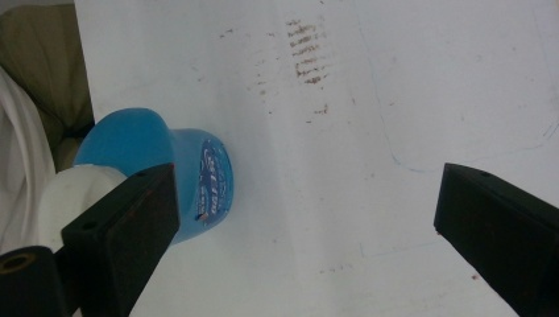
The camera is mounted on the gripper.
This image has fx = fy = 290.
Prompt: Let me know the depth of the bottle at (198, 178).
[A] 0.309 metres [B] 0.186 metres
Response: B

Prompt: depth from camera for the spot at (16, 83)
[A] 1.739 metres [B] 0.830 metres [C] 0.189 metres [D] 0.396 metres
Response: D

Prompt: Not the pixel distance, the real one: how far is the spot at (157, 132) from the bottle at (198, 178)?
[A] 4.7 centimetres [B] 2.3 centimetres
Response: A

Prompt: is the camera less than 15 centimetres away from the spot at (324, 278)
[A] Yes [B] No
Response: B

